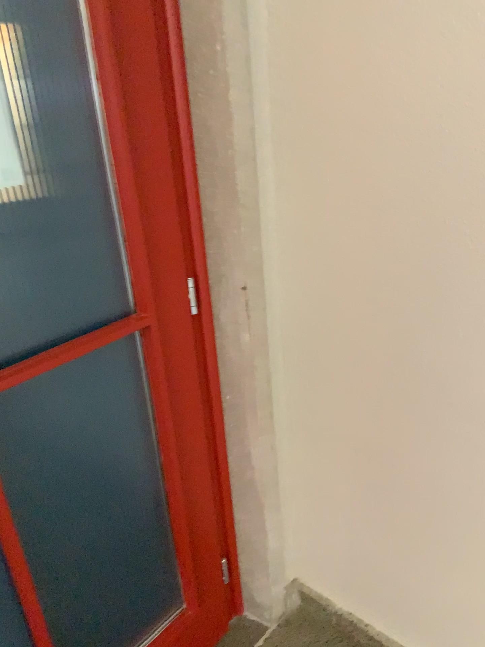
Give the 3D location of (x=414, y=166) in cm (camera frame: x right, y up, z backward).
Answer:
(33, 28, -102)

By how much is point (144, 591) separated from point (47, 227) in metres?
0.94

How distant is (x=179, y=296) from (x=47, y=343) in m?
0.33

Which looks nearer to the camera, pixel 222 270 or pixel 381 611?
pixel 222 270

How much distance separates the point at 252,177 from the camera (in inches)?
45.9

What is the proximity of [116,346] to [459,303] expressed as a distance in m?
0.72

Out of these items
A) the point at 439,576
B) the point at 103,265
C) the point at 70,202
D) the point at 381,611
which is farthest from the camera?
the point at 381,611

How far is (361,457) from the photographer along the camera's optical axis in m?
1.37

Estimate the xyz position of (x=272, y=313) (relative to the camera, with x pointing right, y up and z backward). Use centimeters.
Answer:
(8, 1, -140)

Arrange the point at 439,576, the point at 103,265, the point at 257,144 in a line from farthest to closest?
the point at 439,576 → the point at 257,144 → the point at 103,265

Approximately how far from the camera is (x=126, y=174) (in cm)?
101

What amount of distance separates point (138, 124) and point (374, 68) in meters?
0.46

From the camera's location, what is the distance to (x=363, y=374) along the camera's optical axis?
1.27m

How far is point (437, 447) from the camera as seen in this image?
1199mm

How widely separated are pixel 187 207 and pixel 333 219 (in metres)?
0.33

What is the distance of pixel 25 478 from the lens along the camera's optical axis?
3.35 feet

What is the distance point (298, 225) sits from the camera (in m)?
1.25

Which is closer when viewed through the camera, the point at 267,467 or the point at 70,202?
the point at 70,202

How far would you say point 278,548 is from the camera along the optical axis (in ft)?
5.51

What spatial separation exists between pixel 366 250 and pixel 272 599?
3.88 feet

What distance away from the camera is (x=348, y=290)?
1222 mm

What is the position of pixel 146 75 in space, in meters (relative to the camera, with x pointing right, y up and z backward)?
(-0.18, 0.46, -1.04)

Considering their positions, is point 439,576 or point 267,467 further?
point 267,467
